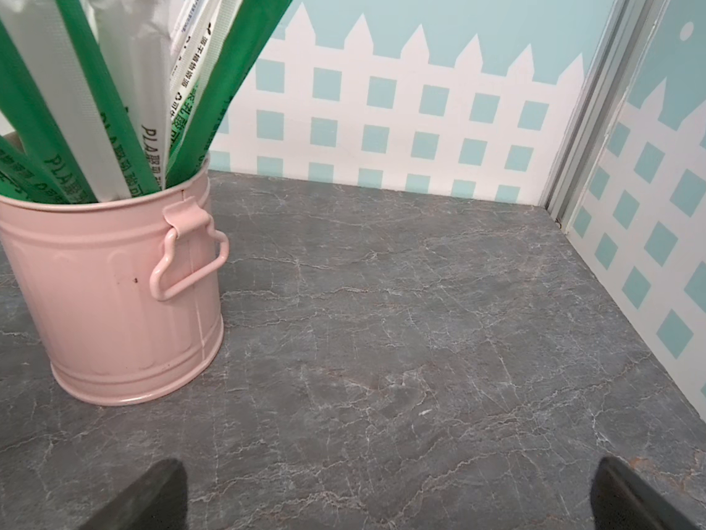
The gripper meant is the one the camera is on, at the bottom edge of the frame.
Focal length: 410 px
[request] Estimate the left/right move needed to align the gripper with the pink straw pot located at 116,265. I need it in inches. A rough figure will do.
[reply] 5 in to the left
